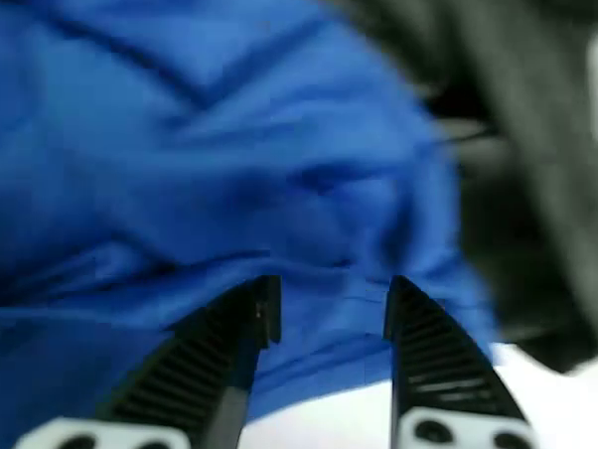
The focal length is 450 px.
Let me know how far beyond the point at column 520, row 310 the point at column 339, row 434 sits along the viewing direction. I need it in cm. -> Something like 2.7 cm.
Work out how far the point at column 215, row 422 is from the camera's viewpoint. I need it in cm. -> Estimated at 8.1 cm.
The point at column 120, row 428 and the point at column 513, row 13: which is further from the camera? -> The point at column 513, row 13 is farther.
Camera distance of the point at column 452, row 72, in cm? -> Roughly 12.8 cm.
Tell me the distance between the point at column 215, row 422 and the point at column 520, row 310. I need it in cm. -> Estimated: 11.6 cm.
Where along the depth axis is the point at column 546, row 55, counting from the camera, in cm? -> It's roughly 12.4 cm from the lens.
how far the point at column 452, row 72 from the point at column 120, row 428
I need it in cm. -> That's roughly 11.9 cm.
